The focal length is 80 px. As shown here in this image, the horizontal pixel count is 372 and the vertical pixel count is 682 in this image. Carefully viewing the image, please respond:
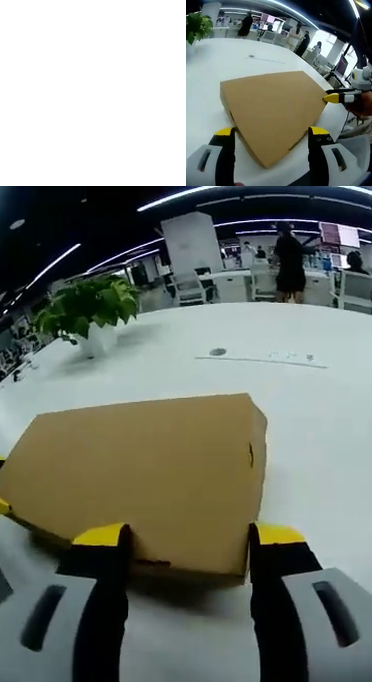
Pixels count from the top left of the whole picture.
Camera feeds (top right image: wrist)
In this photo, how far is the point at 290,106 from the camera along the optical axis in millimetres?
147

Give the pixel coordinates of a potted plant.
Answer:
[188, 28]

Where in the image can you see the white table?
(188, 97)

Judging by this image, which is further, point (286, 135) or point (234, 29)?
point (234, 29)

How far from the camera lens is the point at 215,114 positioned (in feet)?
0.504

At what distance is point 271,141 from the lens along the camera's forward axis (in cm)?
9.0

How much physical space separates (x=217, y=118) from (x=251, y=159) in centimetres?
12.8

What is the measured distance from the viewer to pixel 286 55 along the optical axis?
775 millimetres

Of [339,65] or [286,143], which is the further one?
[339,65]

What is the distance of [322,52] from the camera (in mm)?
3986

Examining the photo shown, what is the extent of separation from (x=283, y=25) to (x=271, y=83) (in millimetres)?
3788

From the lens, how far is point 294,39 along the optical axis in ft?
7.800

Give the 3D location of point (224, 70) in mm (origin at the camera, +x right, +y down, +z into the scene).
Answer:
(-222, -93, 274)

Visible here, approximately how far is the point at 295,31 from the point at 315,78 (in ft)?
8.187

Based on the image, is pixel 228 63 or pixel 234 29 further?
pixel 234 29

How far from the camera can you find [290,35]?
7.466 ft

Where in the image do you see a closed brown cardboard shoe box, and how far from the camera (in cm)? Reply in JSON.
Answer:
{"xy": [272, 108], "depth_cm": 12.6}

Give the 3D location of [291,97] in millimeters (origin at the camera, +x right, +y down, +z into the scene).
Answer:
(25, 8, 167)

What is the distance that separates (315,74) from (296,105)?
648mm

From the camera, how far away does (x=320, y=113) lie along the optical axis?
16.9 cm
